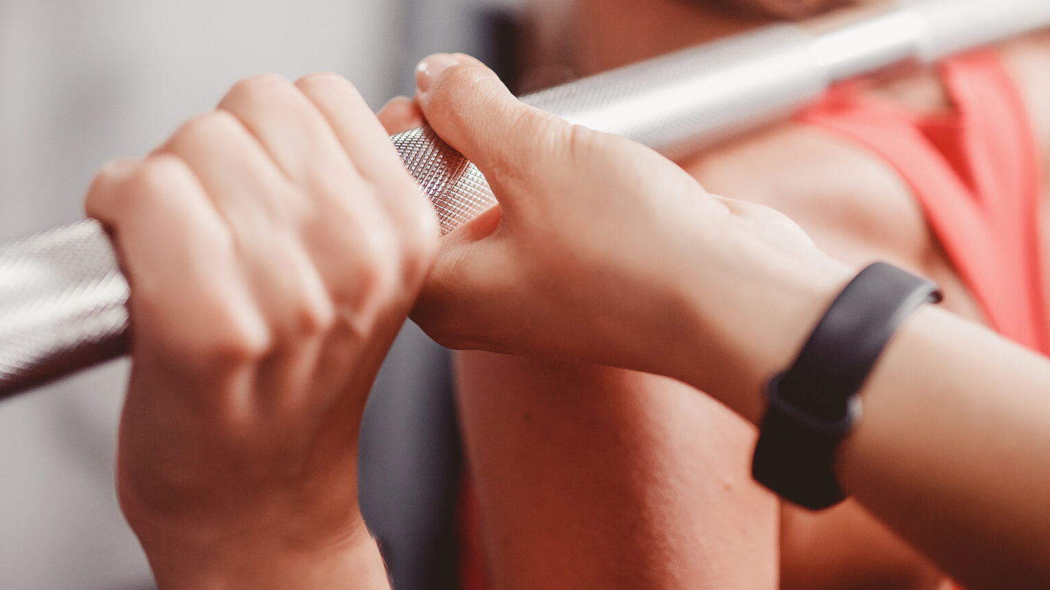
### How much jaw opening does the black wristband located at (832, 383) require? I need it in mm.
about 18 mm

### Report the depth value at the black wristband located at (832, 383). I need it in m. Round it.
about 0.23 m

